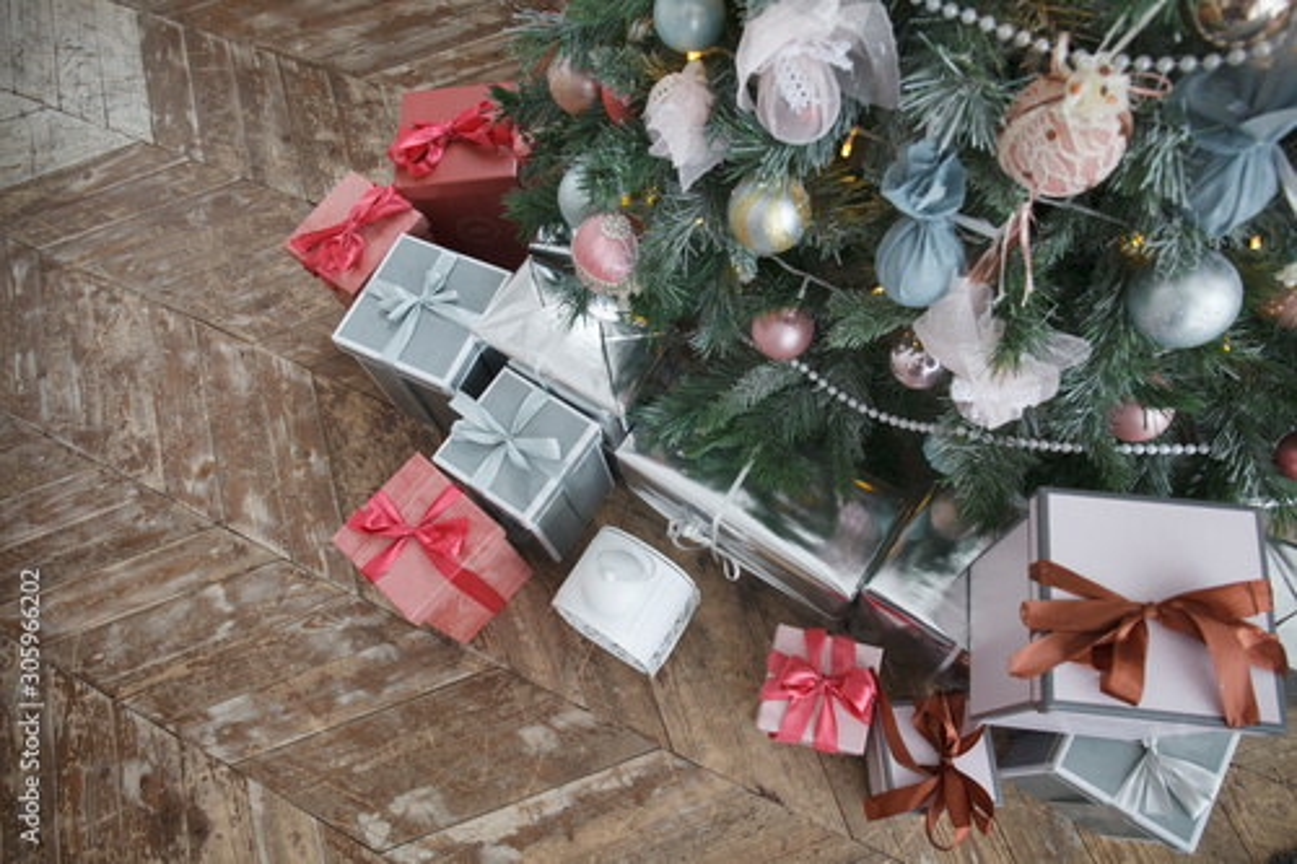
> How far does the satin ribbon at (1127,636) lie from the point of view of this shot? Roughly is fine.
89 centimetres
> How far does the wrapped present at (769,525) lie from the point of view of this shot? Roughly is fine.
120 centimetres
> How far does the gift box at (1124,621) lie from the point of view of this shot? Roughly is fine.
89 centimetres
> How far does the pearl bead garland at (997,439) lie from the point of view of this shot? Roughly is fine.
103 centimetres
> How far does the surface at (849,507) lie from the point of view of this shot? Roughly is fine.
121 centimetres
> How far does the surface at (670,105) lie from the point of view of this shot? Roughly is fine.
80 centimetres
